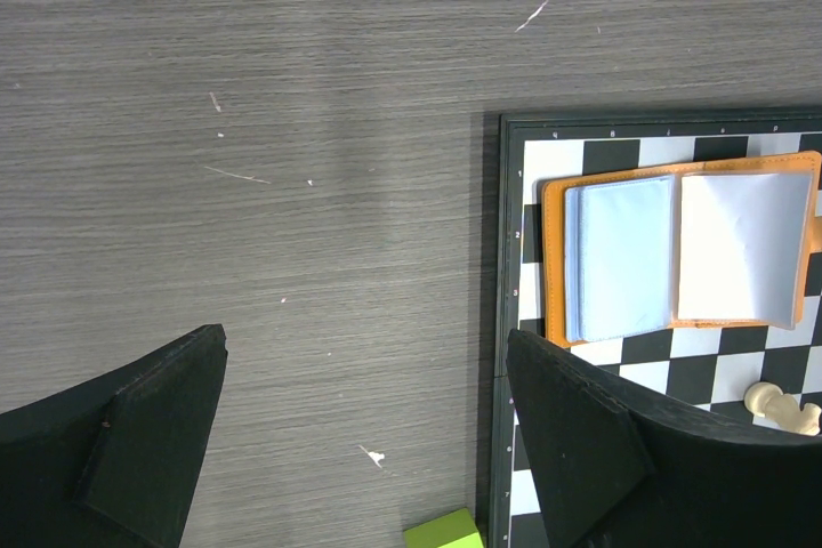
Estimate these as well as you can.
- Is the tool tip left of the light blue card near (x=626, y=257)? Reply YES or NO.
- YES
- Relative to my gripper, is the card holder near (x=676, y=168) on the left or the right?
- Right
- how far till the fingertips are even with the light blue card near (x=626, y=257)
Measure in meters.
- About 0.113 meters
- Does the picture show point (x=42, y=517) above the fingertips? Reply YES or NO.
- NO
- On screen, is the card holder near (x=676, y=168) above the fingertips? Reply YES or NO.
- YES
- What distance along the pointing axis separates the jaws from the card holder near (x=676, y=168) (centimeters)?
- About 15.4 centimeters
